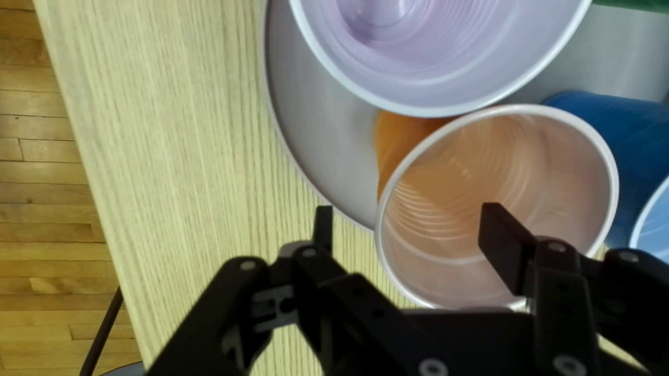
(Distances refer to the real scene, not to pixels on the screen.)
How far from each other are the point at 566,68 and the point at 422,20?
0.336 feet

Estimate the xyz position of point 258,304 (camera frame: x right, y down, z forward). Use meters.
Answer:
(-0.023, 0.034, 0.112)

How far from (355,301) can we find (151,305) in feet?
0.849

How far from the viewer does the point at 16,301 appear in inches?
44.91

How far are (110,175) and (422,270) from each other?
21.0cm

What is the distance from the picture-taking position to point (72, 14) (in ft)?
0.713

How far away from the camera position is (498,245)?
15.1 cm

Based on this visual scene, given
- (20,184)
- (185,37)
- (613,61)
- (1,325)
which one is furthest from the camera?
(1,325)

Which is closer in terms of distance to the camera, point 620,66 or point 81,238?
point 620,66

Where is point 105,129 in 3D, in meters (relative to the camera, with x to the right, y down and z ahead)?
(-0.147, -0.037, 0.243)

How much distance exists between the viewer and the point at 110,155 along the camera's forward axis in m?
0.250

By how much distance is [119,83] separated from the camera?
9.19 inches

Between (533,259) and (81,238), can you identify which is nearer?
(533,259)

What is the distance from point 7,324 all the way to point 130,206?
1314 mm

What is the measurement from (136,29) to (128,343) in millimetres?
1297

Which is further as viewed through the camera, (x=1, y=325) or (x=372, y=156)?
(x=1, y=325)

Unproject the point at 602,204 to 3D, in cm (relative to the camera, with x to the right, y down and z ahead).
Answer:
(10.7, 0.7, 15.5)

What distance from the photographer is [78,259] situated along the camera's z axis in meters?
1.104

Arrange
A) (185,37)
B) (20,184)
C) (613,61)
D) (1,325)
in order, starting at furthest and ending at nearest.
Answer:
1. (1,325)
2. (20,184)
3. (613,61)
4. (185,37)

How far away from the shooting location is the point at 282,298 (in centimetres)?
11.7

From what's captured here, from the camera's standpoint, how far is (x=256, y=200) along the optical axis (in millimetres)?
270

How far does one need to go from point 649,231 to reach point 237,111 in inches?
9.72

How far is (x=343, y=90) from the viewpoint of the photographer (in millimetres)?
242
